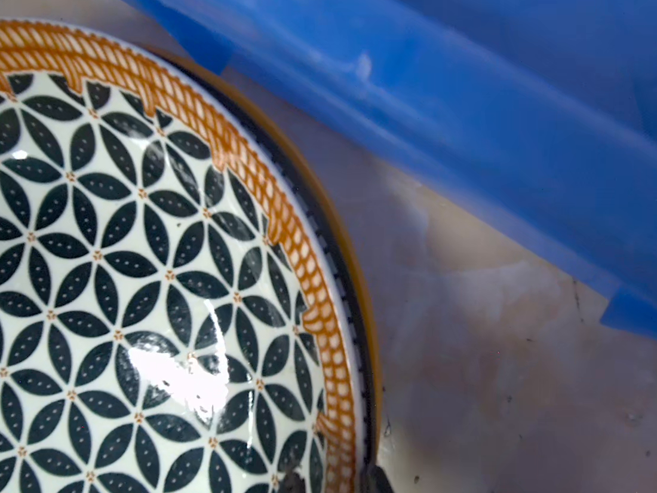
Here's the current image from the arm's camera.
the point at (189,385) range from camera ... 135 millimetres
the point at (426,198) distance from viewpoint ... 146 millimetres
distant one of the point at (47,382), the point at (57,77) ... the point at (47,382)
